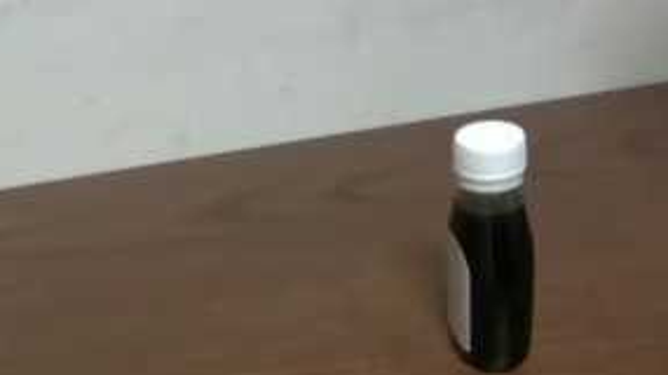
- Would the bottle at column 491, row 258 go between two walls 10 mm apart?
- nope
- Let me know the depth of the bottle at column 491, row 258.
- Depth: 32.9 cm.
